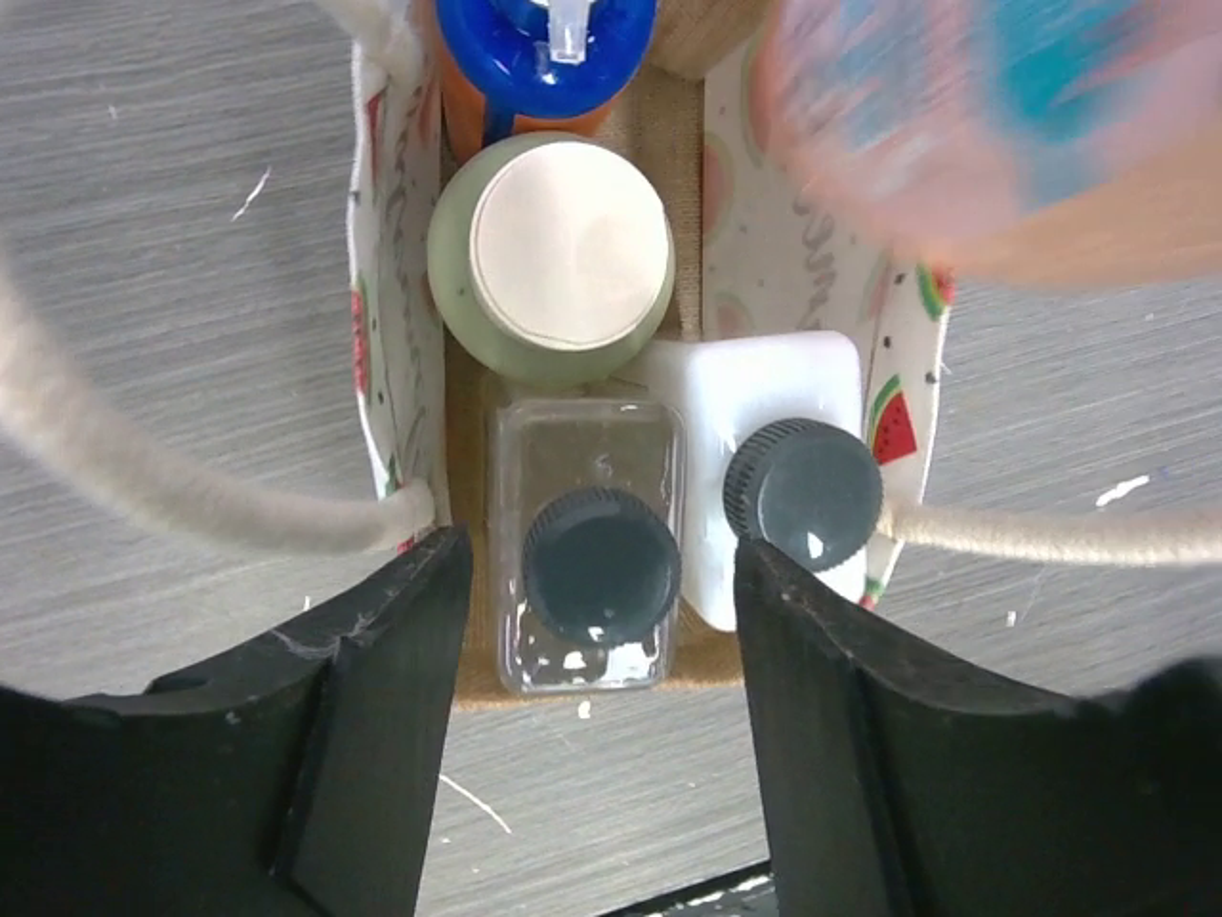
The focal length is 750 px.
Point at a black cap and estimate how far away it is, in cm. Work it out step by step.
Pixel: (600, 554)
Edge pixels: (600, 488), (600, 644)
Size in pixels = 644 - 488 = 156 px
Actual size ≈ 3.4 cm
Depth = focal length × actual size / size in pixels = 750 × 3.4 / 156 = 16.3 cm
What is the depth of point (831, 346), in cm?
18.3
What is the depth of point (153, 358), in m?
0.301
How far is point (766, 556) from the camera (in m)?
0.128
